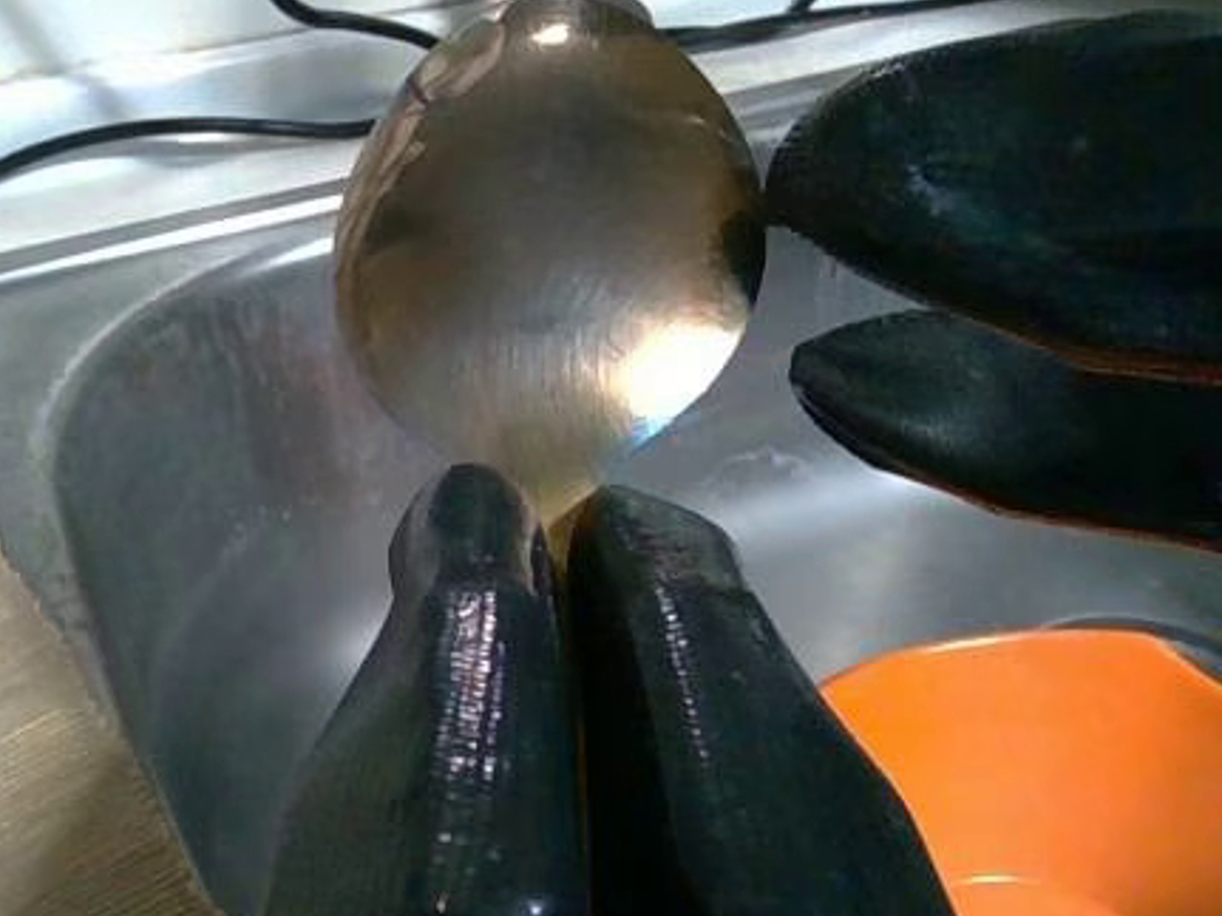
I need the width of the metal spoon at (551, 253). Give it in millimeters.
48 mm or so.
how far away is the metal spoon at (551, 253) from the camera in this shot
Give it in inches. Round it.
5 in from the camera.
